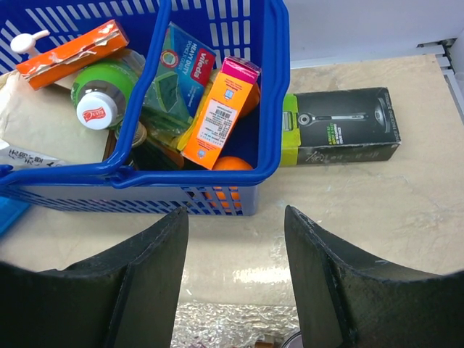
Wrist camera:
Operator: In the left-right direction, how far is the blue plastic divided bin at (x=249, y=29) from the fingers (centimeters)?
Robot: 1.7 cm to the right
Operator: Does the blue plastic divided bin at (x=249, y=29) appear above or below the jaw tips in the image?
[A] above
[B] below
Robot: A
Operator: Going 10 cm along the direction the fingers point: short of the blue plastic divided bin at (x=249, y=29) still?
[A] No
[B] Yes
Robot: B
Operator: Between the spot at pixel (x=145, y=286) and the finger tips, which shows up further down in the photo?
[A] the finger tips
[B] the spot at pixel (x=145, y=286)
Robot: B
